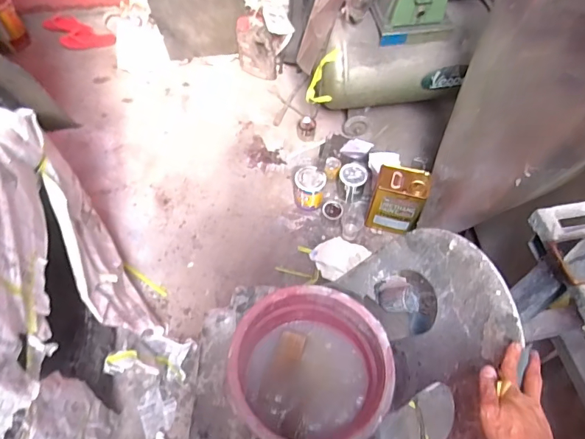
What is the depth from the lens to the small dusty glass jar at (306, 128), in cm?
176.8
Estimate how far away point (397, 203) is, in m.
1.425
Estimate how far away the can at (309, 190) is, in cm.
157.4
